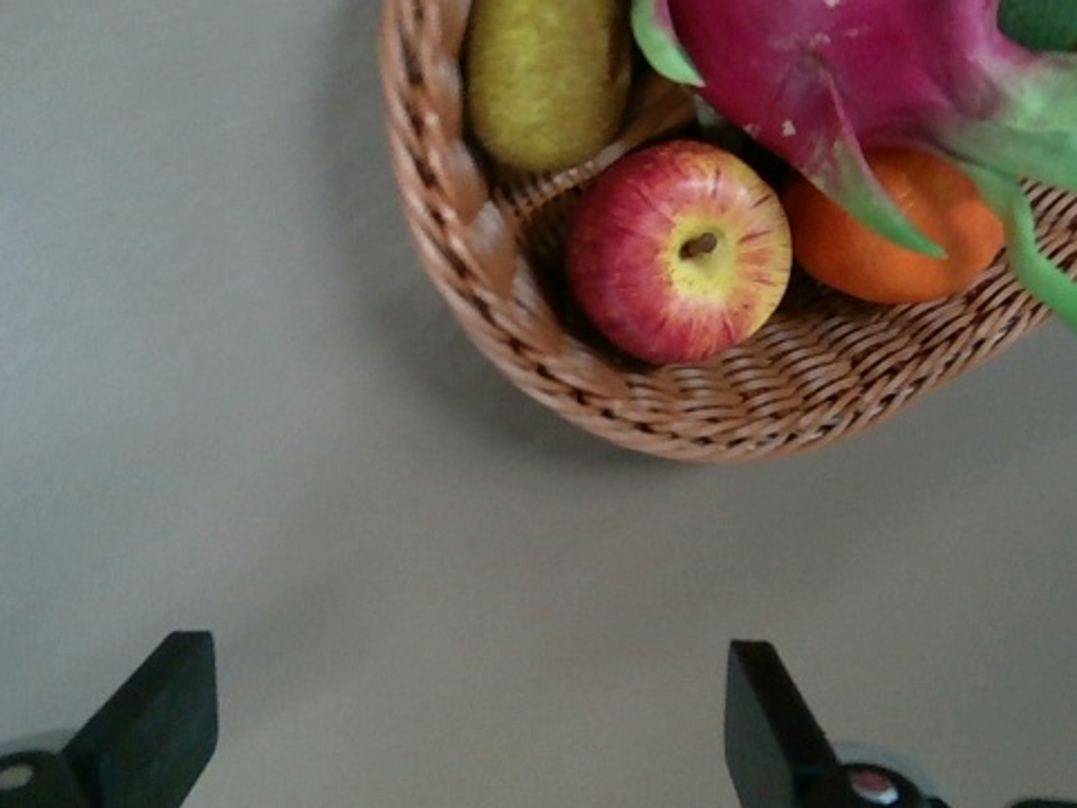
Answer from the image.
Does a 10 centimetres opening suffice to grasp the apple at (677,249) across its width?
Yes.
